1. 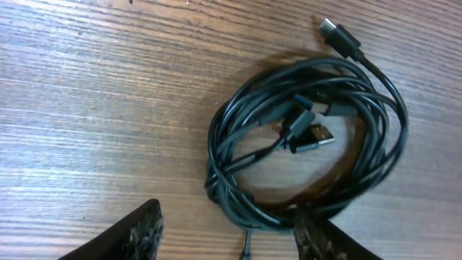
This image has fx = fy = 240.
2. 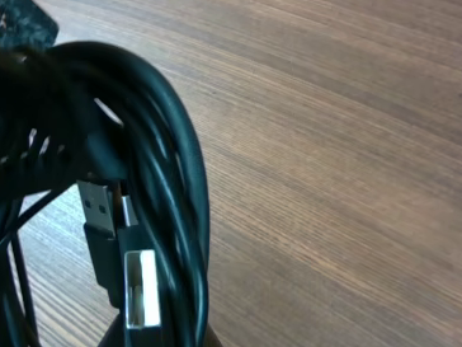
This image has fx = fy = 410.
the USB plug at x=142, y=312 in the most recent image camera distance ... 3 in
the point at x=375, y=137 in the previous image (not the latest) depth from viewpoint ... 6 in
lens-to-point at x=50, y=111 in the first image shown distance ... 5 in
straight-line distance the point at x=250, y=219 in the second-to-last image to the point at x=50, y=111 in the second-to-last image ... 5 in
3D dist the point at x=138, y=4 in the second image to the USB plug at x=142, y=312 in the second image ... 17 in
